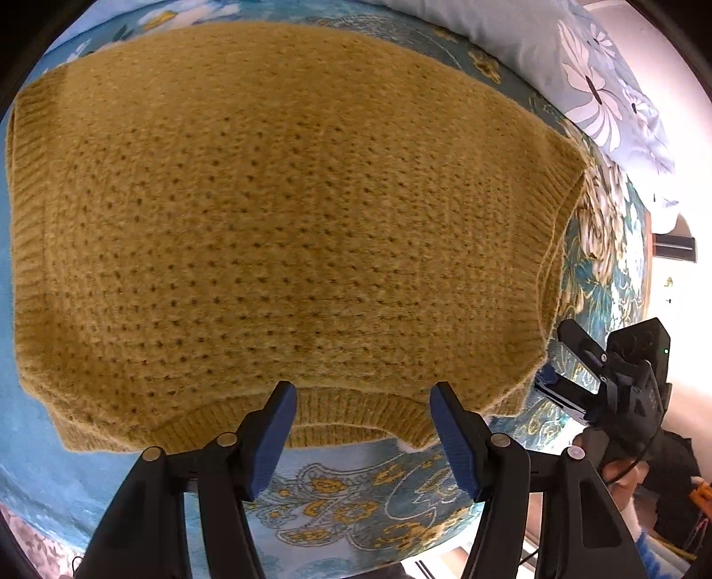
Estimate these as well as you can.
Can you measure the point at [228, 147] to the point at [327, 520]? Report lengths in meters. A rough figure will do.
0.38
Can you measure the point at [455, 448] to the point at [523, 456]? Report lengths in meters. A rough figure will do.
0.03
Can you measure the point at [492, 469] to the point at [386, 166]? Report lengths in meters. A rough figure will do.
0.17
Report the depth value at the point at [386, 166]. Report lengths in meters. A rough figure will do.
0.16
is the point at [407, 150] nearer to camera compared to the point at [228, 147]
no
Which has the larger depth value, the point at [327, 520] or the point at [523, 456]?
point at [327, 520]
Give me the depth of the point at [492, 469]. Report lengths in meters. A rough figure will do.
0.07
